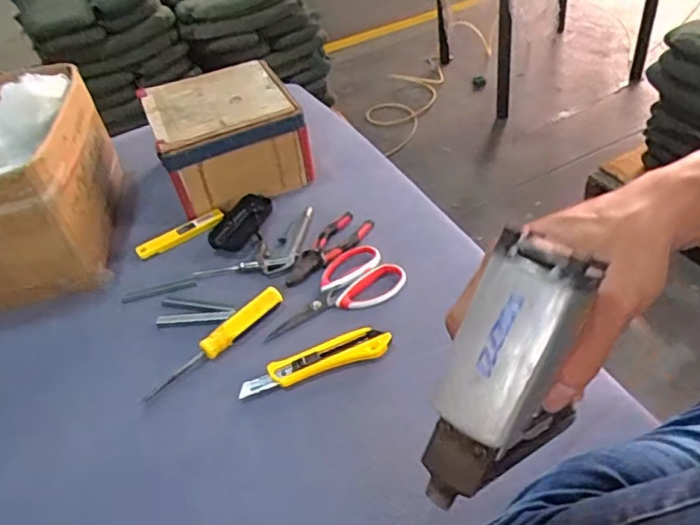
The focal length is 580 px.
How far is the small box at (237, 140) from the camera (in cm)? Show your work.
Edge pixels: (157, 155), (303, 116)
Actual size across the view ~ 23.7 cm
Size in the image = sqrt((303 - 157)**2 + (155 - 116)**2) = 151 px
Distance = focal length * actual size / size in the image = 580 * 23.7 / 151 = 91.0 cm
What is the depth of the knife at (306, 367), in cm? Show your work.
Edge pixels: (242, 384), (392, 335)
Actual size across the view ~ 17.4 cm
Size in the image = sqrt((392 - 242)**2 + (384 - 335)**2) = 158 px
Distance = focal length * actual size / size in the image = 580 * 17.4 / 158 = 63.9 cm
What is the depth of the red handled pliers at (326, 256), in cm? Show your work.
Edge pixels: (284, 283), (374, 222)
Actual size across the view ~ 14.5 cm
Size in the image = sqrt((374 - 284)**2 + (283 - 222)**2) = 109 px
Distance = focal length * actual size / size in the image = 580 * 14.5 / 109 = 77.2 cm
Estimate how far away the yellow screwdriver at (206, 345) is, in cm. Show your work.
Edge pixels: (146, 403), (279, 290)
Actual size across the view ~ 20.3 cm
Size in the image = sqrt((279 - 146)**2 + (403 - 290)**2) = 175 px
Distance = focal length * actual size / size in the image = 580 * 20.3 / 175 = 67.3 cm
